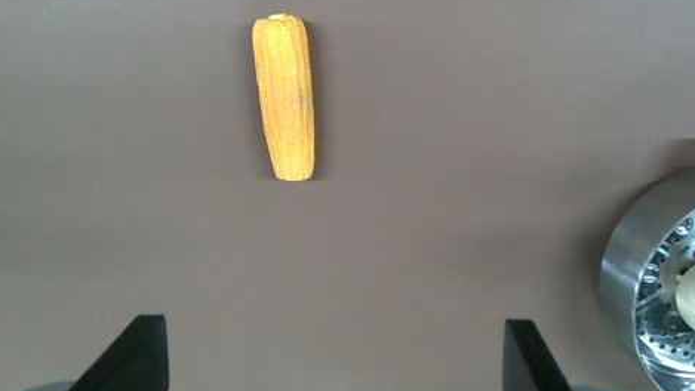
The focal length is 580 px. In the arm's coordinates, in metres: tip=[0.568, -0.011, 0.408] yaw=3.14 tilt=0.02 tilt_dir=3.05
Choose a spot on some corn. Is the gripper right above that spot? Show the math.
Corn: pixel (280, 40)
Spot straight below the gripper: (355, 135)
Offset right in the image ≈ -0.063 m
Offset up in the image ≈ 0.094 m
Image right, in the arm's axes = (cos(yaw), sin(yaw)) = (cos(3.14), sin(3.14)) = (-1.000, 0.002)
Image up, in the arm's axes = (-sin(yaw), cos(yaw)) = (-0.002, -1.000)
Move = offset right * image right + offset up * image up = -0.063 * (-1.000, 0.002) + 0.094 * (-0.002, -1.000) = (0.063, -0.094) m
Target = tip + move = (0.568, -0.011) + (0.063, -0.094) = (0.631, -0.105) m
Distance to move = sqrt(0.063^2 + (-0.094)^2) = 0.113 m
Lined up (within 0.02 m)? 0.113 >= 0.02, so no
